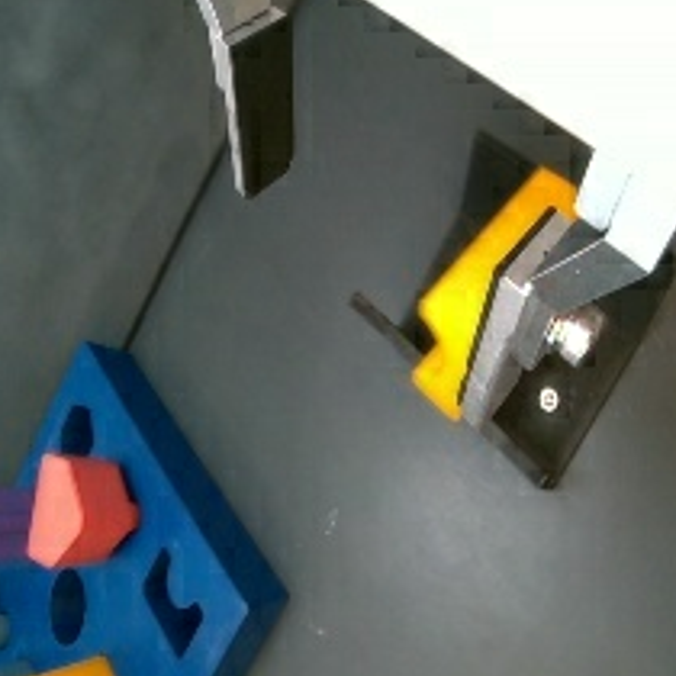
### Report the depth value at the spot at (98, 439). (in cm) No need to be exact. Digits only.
39

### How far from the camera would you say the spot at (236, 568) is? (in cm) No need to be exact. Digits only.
33

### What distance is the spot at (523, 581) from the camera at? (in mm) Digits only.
286

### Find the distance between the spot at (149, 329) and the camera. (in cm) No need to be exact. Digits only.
45

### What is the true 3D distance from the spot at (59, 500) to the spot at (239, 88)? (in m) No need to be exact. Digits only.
0.28

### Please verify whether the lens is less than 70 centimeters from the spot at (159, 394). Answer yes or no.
yes

